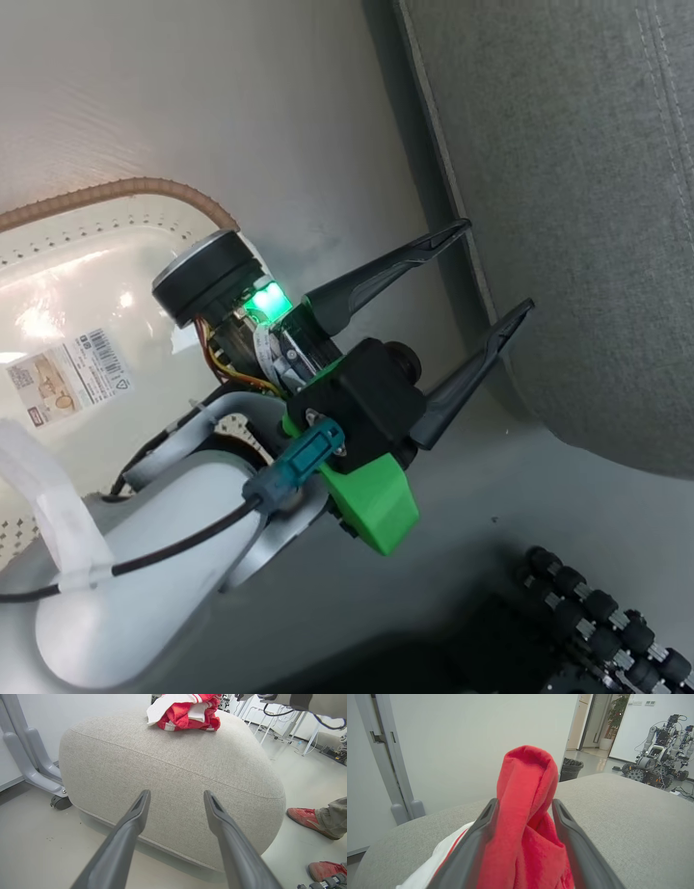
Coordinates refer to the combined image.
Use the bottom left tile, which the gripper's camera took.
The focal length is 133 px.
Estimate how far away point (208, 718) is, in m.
0.306
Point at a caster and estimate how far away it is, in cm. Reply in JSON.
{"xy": [62, 803], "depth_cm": 46.2}
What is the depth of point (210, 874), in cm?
42.2
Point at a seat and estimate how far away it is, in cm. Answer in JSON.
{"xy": [167, 775], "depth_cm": 24.3}
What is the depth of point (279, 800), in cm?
24.0
